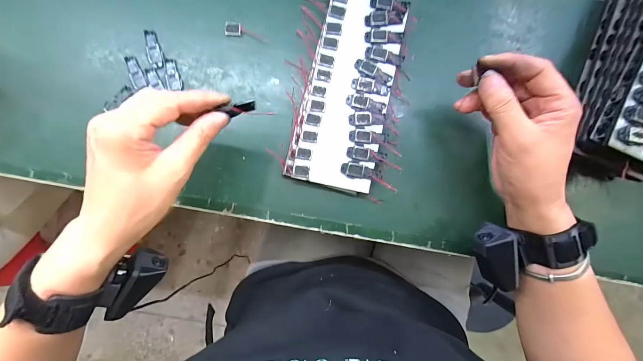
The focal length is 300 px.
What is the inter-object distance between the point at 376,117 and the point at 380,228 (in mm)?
117

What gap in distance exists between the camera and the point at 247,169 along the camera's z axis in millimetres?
318

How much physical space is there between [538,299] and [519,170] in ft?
0.47

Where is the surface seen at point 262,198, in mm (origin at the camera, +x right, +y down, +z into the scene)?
(-63, 19, 317)

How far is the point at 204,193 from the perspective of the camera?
31.4 centimetres

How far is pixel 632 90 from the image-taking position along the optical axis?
0.26m

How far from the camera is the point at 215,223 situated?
1028 mm

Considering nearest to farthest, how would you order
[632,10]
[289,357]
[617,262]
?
[289,357], [632,10], [617,262]

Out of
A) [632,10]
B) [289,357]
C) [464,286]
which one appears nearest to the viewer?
[289,357]

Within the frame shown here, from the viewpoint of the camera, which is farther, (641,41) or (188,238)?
(188,238)

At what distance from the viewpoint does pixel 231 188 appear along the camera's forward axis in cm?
31.8

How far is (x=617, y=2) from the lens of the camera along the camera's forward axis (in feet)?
1.00

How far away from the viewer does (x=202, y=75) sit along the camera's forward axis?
1.035ft

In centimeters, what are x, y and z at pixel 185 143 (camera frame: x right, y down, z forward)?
(-10.2, -2.8, 22.2)

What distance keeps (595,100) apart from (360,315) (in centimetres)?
32.3

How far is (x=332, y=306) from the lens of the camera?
0.35 metres

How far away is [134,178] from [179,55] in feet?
0.58

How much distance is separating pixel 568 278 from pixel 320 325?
0.761 ft

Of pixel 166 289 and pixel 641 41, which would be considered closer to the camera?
pixel 641 41

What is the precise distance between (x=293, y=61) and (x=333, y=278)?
0.924ft

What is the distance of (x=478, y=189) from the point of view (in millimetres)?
311

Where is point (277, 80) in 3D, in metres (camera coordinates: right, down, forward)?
(-0.048, -0.107, 0.317)

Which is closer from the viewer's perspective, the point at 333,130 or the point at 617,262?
the point at 333,130
